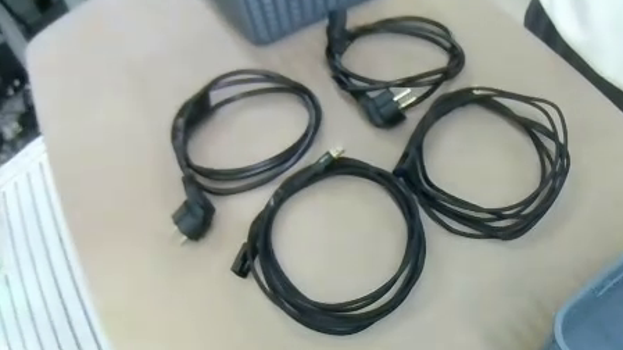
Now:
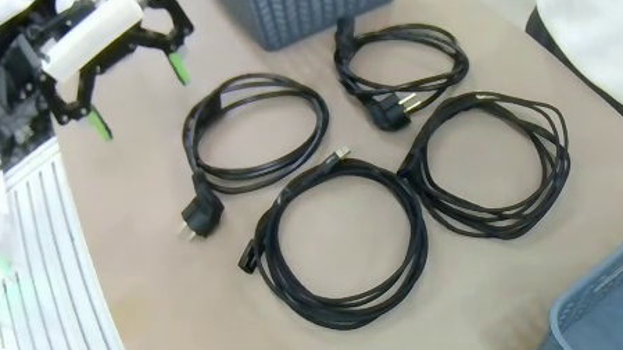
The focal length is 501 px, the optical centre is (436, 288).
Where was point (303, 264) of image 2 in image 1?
[298, 268]
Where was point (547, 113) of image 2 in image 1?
[545, 109]
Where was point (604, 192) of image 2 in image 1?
[603, 190]
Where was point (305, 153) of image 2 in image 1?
[298, 152]
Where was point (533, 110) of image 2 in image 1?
[531, 106]
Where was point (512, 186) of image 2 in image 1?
[511, 185]
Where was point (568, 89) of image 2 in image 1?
[566, 84]
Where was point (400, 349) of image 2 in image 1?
out of view
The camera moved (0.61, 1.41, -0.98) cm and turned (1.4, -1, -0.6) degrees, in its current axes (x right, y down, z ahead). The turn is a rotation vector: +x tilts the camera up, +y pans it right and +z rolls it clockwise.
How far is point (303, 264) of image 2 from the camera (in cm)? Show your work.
Same point in image 1: (298, 268)
Lens distortion: small
Without the rotation = (298, 268) rotated by (-1.4, 1, 0.6) degrees = (308, 279)
Parallax in y = 279 - 264 = 15 px
Pixels from centre = 279 - 288 = -9 px
Depth = (focal length * move down - pixels from centre * move ahead) / parallax = (501 * 1.41 - (-9) * (-0.98)) / 15 = (706.41 - 8.82) / 15 = 697.59 / 15 = 46.5 cm
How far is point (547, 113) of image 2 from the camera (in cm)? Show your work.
Same point in image 1: (545, 109)
Lens distortion: too large to triangulate
Estimated depth ~ 55.5 cm
